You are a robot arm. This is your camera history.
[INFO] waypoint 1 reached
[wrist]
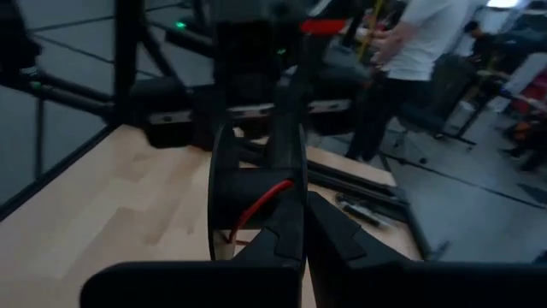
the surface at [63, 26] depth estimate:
2.80 m
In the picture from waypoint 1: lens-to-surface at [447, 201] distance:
2.54 m
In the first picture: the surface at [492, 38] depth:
3.31 m
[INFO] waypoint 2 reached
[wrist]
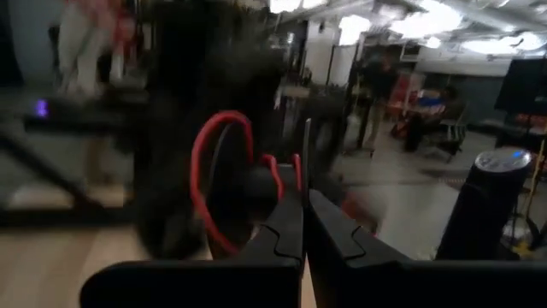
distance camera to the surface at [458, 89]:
4.49 m
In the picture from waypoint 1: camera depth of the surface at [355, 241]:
0.06 m
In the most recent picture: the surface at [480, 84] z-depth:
4.32 m
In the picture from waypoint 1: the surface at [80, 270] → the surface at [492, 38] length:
4.39 m
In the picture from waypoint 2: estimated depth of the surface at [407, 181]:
3.63 m
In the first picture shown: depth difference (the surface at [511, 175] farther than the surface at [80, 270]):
3.28 m
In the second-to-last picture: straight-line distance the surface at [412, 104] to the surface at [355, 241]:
3.16 m
